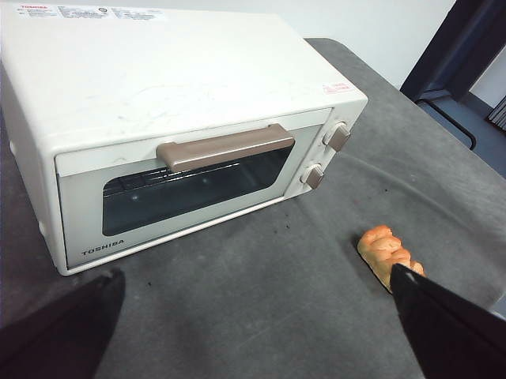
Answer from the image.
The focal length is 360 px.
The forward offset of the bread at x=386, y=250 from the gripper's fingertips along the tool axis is 0.336 meters.
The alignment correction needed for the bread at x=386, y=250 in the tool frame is 0.177 meters right and 0.185 meters down.
